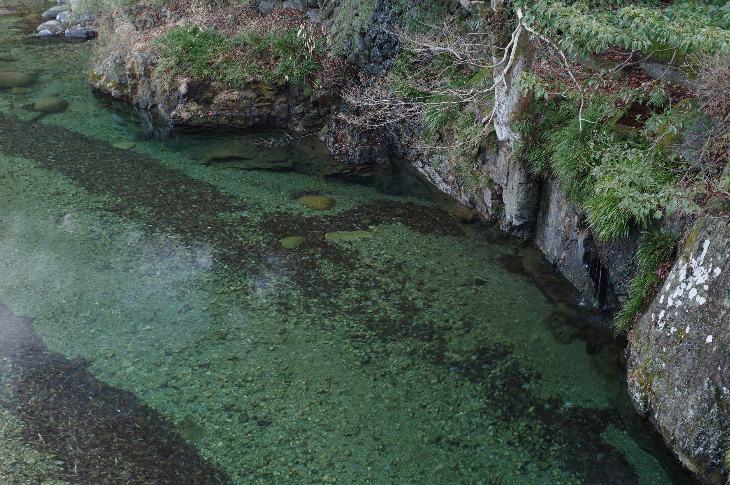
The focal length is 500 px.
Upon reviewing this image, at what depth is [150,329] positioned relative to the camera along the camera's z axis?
17.5 feet

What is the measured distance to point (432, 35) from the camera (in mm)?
7945

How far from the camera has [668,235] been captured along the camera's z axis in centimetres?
481

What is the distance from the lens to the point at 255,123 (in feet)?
33.9

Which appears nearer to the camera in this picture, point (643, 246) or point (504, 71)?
point (643, 246)

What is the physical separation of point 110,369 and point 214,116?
6.65m

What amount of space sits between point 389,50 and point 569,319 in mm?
6129

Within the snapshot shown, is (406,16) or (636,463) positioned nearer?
(636,463)

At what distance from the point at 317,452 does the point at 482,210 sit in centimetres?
487

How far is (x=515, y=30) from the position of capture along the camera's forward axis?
6.21 meters

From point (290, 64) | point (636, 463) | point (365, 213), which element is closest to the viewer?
point (636, 463)

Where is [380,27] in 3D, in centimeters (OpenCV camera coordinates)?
(28, -398, 930)

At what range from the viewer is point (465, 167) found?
25.7ft

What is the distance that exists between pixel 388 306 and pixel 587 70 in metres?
3.77

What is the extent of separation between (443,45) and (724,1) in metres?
3.76

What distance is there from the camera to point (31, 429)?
4137mm

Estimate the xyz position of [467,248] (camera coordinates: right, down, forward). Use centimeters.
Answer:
(144, 9, 701)

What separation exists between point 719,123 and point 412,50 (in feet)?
14.9

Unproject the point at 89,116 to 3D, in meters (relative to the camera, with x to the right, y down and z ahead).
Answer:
(-5.79, -2.65, 10.55)

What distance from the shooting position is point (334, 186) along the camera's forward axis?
869 centimetres

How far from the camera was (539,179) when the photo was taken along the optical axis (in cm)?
670

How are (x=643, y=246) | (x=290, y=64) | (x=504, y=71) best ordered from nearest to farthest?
(x=643, y=246), (x=504, y=71), (x=290, y=64)

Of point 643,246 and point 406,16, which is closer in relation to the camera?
point 643,246
